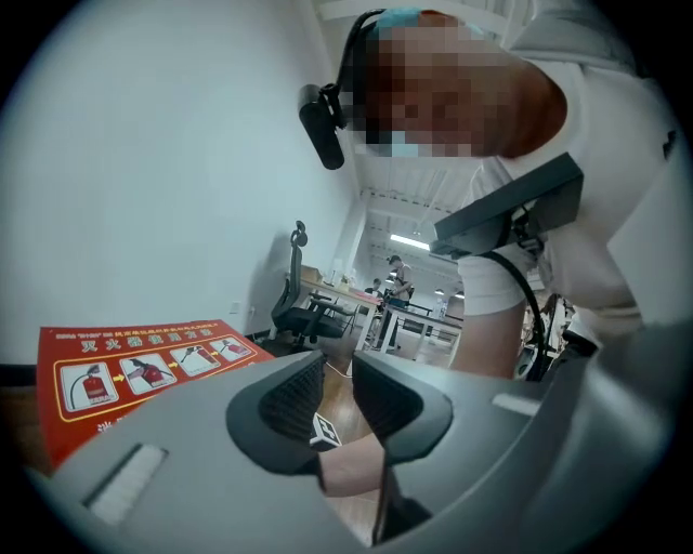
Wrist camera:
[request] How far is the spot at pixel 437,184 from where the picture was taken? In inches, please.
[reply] 75.7 in
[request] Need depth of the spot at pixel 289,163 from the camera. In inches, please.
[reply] 40.8 in
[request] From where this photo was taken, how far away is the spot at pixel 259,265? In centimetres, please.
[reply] 109.8 cm
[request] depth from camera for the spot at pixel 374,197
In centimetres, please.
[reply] 272.0 cm
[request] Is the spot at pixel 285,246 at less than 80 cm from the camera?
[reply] No
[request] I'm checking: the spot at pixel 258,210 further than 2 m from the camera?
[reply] No
